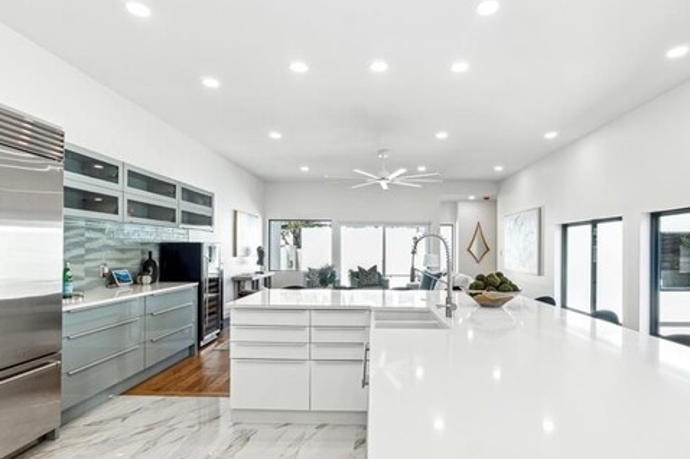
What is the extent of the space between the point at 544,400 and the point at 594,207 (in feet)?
14.9

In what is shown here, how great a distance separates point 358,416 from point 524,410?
86.6 inches

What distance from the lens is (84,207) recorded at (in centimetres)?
364

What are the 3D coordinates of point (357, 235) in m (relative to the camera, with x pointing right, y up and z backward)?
(0.29, -0.15, -8.70)

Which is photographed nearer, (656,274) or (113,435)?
(113,435)

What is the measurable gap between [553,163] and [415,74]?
11.4 ft

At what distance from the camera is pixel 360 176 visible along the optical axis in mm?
8021

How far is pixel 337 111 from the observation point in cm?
434

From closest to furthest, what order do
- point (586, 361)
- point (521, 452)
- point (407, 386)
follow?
point (521, 452), point (407, 386), point (586, 361)

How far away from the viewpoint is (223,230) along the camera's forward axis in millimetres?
6579

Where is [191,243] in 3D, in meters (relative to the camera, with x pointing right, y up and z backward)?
(-1.87, -0.18, -5.17)

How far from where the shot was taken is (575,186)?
515 centimetres

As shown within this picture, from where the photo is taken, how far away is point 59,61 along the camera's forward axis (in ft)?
11.2

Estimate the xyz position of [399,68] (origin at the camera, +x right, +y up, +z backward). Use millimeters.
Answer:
(444, 1274, -3292)

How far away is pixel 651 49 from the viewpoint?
9.24 feet

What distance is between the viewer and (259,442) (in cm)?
264

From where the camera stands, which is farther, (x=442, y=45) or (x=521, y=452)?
(x=442, y=45)

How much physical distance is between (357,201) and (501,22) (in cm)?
595

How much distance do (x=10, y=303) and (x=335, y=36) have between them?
2.50 m

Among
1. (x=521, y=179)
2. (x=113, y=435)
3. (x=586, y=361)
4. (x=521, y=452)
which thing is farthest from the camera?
(x=521, y=179)

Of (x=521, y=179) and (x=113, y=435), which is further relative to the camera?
(x=521, y=179)

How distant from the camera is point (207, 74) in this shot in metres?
3.58

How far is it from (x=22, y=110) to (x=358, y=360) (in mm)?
2943
